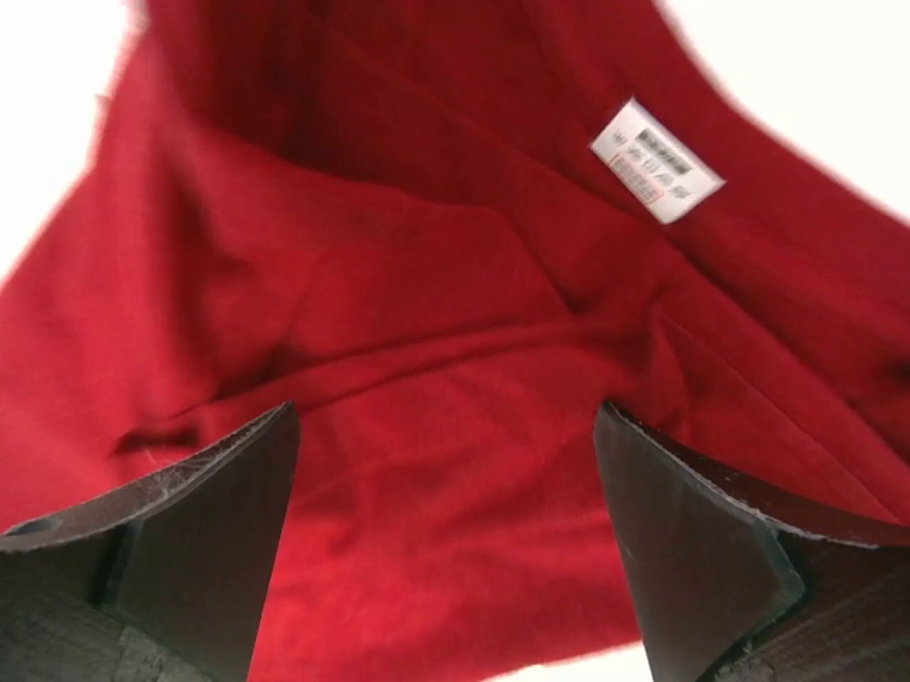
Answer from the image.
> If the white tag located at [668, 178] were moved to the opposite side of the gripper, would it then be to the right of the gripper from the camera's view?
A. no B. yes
A.
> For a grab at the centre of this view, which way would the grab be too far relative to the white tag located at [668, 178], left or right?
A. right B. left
B.
